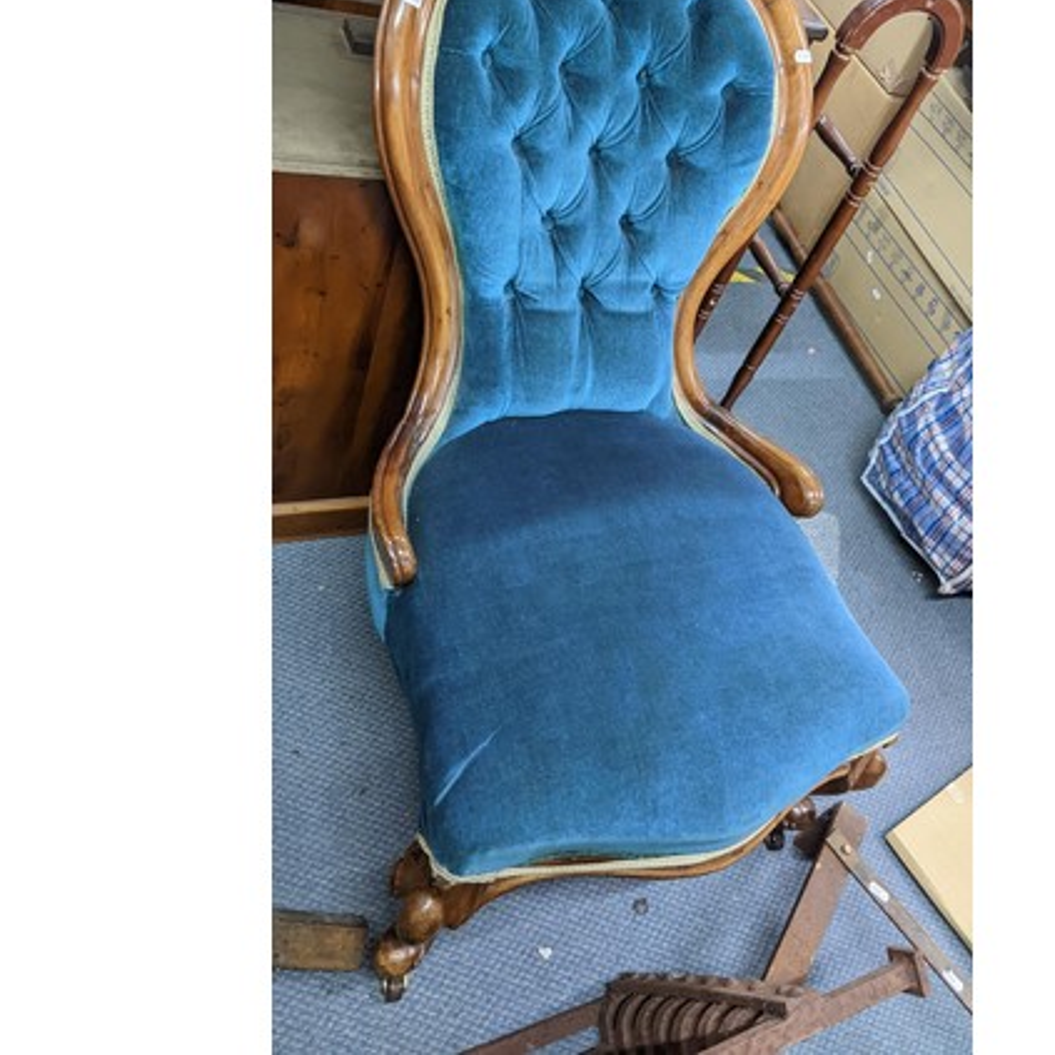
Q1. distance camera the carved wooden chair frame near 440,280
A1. 1.49 meters

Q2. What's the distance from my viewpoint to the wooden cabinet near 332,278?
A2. 1.57 meters

